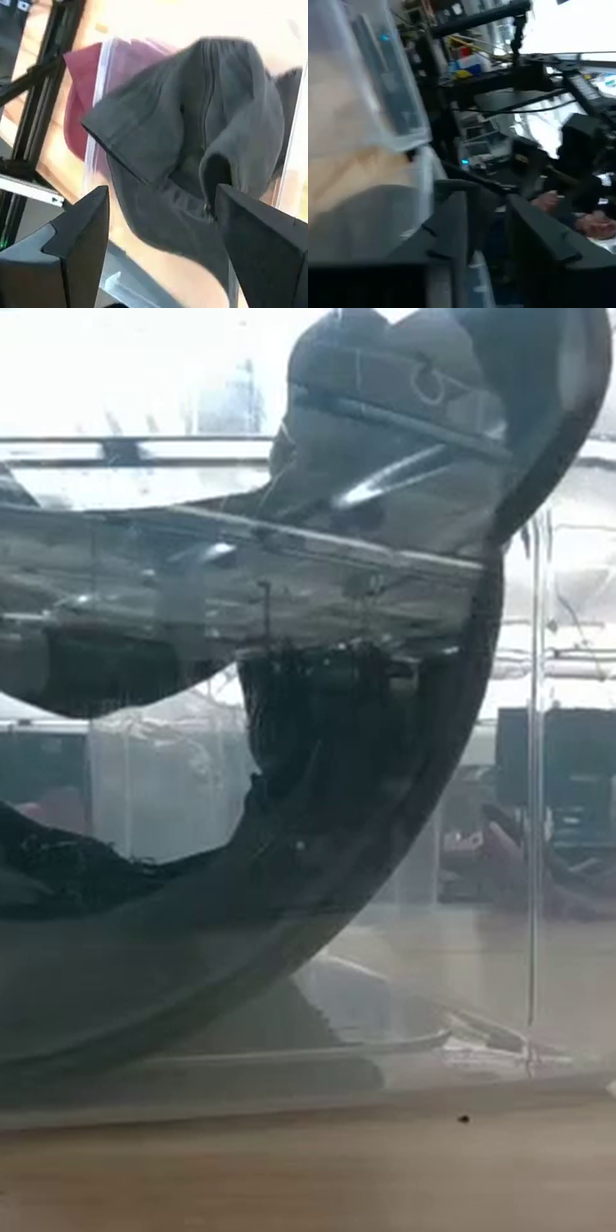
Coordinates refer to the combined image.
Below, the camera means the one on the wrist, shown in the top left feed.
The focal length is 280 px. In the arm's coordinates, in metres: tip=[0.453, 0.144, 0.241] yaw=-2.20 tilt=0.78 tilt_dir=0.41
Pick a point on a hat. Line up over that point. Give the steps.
Hat: pixel (194, 112)
Going straight down, the gripper lands at: (302, 172)
Error right in the image ~ -0.061 m
Error up in the image ~ 0.055 m
Image right, in the arm's axes = (cos(yaw), sin(yaw)) = (cos(-2.20), sin(-2.20)) = (-0.589, -0.808)
Image up, in the arm's axes = (-sin(yaw), cos(yaw)) = (0.808, -0.589)
Move = error right * image right + error up * image up = -0.061 * (-0.589, -0.808) + 0.055 * (0.808, -0.589) = (0.080, 0.017) m
Goal = tip + move = (0.453, 0.144) + (0.080, 0.017) = (0.533, 0.161) m
Distance to move = sqrt(0.080**2 + 0.017**2) = 0.082 m
Already lined up (within 0.02 m)? 0.082 >= 0.02, so no
